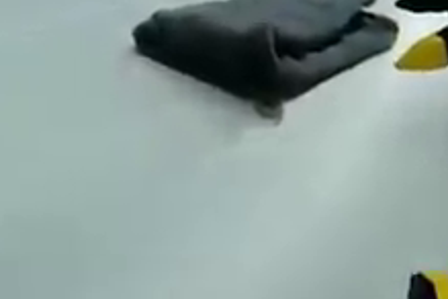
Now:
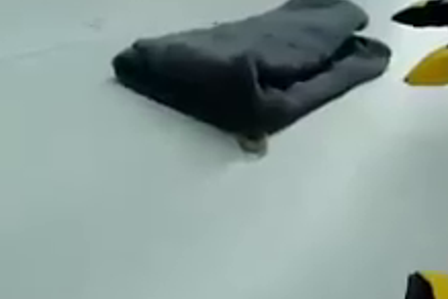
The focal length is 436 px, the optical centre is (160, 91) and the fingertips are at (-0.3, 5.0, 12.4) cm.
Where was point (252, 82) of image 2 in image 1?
[269, 50]
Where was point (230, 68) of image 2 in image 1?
[247, 38]
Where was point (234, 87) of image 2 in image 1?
[251, 55]
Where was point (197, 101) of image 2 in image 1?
[215, 70]
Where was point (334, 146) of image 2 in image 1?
[345, 118]
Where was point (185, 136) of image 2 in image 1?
[202, 107]
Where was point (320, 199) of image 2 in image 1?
[333, 166]
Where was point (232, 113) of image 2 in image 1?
[249, 82]
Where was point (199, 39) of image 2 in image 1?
[216, 11]
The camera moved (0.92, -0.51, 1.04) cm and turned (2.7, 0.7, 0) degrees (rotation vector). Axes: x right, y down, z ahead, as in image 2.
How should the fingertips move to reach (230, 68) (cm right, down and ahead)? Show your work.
Match in image 1: (247, 38)
Lens distortion: small
Corrected for the turn = (247, 38) rotated by (-2.7, -0.7, 0) degrees = (241, 59)
Shift in x = 241 - 230 = 11 px
Pixels from centre = 241 - 160 = 81 px
Depth = (focal length · move right - pixels from centre · move ahead) / shift = (436 · 0.92 - 81 · 1.04) / 11 = (401.12 - 84.24) / 11 = 316.88 / 11 = 28.8 cm
Right of the camera = (x - centre x) · depth / focal length = (230 - 160) · 28.8 / 436 = 4.6 cm
Down from the camera = (y - centre y) · depth / focal length = (68 - 91) · 28.8 / 436 = -1.5 cm
Offset = (right, down, depth) - fingertips = (4.6, -1.5, 28.8) - (-0.3, 5.0, 12.4) = (4.9, -6.5, 16.4) cm
If I closed now, would that point be between the fingertips? no
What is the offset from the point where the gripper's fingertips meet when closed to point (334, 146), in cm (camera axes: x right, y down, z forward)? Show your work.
Match in image 1: (345, 118)
Lens distortion: too large to triangulate
Depth ≈ 31.7 cm
Right of the camera ≈ 13.5 cm
Down from the camera ≈ 4.3 cm
Offset = (right, down, depth) - fingertips = (13.5, 4.3, 31.7) - (-0.3, 5.0, 12.4) = (13.8, -0.7, 19.3) cm
If I closed now, would that point be between the fingertips? no
